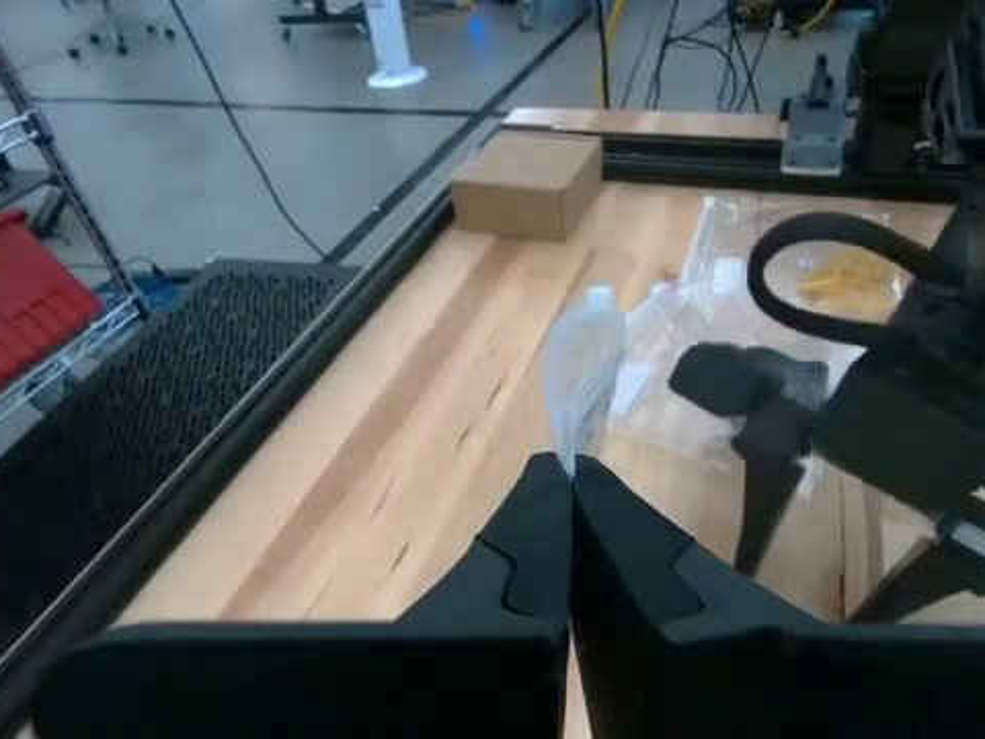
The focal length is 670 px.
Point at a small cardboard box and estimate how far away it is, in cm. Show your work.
Location: (526, 185)
Edges: (452, 180), (597, 191)
Size in the image = √((597 - 452)² + (191 - 180)²) = 145 px
True size ≈ 13.2 cm
Distance = focal length × true size / size in the image = 670 × 13.2 / 145 = 61.0 cm
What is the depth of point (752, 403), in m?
0.284
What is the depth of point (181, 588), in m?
0.352
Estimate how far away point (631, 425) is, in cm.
40.7
